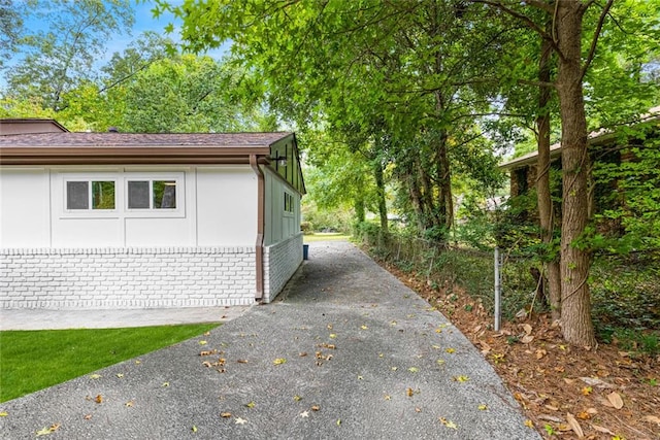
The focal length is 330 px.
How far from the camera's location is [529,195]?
5.54 m

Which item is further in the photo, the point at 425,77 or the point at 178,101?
the point at 178,101

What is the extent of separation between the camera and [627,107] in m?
5.00

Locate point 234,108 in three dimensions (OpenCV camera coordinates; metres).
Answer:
(-6.76, -7.89, 23.55)

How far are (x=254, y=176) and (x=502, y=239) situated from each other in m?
5.02

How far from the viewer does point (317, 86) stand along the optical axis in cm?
501

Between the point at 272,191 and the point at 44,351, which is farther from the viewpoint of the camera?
the point at 272,191

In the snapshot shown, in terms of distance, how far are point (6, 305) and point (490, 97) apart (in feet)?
36.9

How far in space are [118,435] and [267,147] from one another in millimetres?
4978

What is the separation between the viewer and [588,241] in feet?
12.8

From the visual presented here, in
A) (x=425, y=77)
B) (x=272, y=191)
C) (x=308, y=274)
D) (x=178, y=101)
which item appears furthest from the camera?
(x=178, y=101)

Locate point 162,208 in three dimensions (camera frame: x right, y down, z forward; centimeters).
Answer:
(-351, -24, 696)

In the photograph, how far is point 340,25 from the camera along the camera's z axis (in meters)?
4.50

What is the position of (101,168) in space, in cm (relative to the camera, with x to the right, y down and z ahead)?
(-468, -106, 681)

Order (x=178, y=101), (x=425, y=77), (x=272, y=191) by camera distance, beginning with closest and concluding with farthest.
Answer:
(x=425, y=77)
(x=272, y=191)
(x=178, y=101)

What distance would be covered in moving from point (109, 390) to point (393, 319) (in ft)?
13.3

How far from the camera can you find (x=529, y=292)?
5.25 meters

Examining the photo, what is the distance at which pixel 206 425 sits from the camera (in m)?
2.81

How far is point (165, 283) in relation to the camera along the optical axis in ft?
22.2

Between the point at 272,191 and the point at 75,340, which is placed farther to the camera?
the point at 272,191

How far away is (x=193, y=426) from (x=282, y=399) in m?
0.80

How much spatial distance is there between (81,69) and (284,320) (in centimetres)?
2756

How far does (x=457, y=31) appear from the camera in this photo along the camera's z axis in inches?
262
